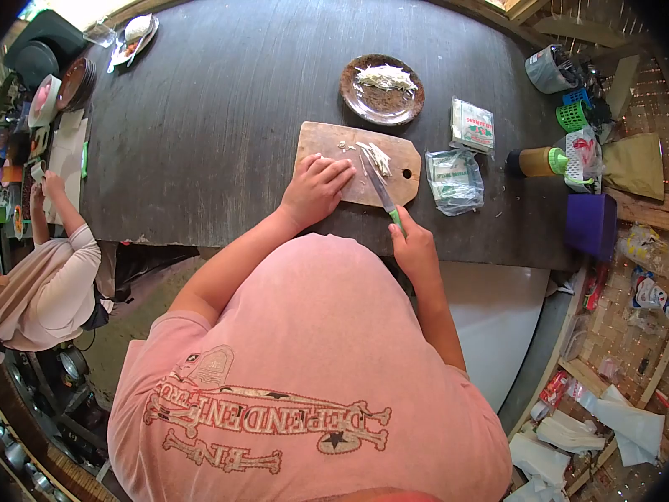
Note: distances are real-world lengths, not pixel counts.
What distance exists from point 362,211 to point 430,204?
0.532 ft

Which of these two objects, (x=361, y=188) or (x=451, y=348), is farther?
(x=361, y=188)

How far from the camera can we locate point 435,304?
1.408 ft

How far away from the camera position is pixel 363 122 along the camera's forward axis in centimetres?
52.2

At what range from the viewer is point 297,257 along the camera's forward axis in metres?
0.38

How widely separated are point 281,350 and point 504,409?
4.031ft

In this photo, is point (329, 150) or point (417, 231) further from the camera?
point (329, 150)

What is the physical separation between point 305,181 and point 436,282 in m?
0.31

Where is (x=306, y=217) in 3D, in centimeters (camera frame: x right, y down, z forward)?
(-5.4, -6.6, 49.9)

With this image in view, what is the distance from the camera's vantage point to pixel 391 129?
52.6 centimetres

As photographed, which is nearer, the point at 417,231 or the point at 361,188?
the point at 417,231

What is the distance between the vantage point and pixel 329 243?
432mm

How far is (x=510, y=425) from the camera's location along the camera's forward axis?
0.77 m

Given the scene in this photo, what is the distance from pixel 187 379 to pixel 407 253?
1.281 feet

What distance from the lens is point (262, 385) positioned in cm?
19.9

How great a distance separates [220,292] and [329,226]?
0.867ft

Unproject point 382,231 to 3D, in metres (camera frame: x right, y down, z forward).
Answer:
(0.107, -0.043, 0.567)

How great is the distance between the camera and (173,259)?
102.8 centimetres

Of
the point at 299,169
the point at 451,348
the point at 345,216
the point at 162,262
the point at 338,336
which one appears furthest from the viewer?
the point at 162,262

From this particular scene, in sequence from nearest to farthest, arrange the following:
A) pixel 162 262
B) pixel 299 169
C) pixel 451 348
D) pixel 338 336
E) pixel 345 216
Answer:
pixel 338 336 < pixel 451 348 < pixel 299 169 < pixel 345 216 < pixel 162 262

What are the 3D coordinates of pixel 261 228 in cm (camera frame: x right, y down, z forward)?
(-13.5, -4.2, 46.6)

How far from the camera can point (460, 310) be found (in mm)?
734

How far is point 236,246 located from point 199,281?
3.69 inches
